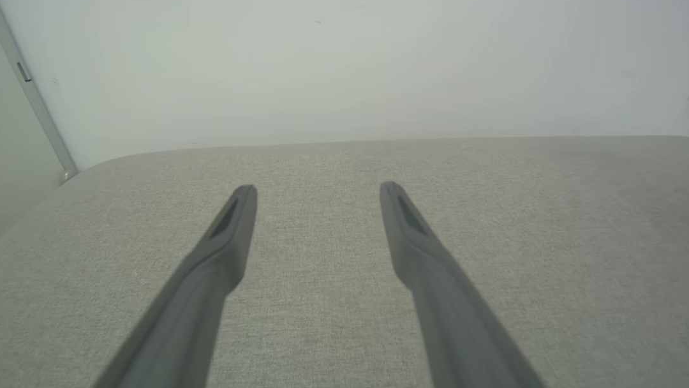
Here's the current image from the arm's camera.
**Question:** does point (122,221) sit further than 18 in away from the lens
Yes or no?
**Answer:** no

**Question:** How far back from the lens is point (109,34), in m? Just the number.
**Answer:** 0.513

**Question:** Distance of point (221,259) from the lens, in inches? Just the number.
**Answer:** 3.0

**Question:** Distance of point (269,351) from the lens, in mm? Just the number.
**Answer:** 215

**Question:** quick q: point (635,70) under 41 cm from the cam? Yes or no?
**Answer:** no

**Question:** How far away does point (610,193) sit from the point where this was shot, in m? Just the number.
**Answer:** 0.355

